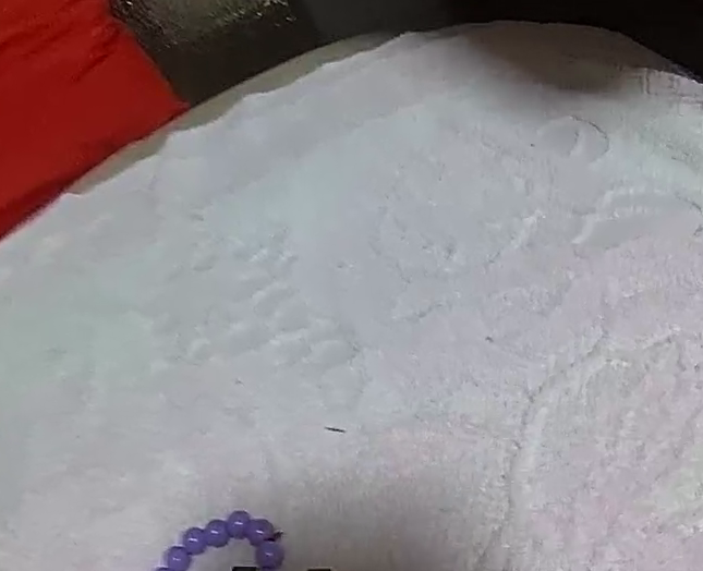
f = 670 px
Question: Okay, the spot at pixel x=112, y=393 versus the spot at pixel x=290, y=383: which one's closer to the camera? Reply in plain English.
Answer: Looking at the spot at pixel x=112, y=393 and the spot at pixel x=290, y=383, the camera sits closer to the spot at pixel x=290, y=383.

Question: So how far away from us is the spot at pixel x=71, y=463 in this picture (centimeters)? Roughly is fine. Reply in plain English.
Answer: The distance between the lens and the spot at pixel x=71, y=463 is 27 centimetres.

Question: Give me the depth of the spot at pixel x=564, y=189. (in centimeters) Roughly is fine. Reply in plain English.
Answer: In camera coordinates, the spot at pixel x=564, y=189 has a depth of 29 centimetres.

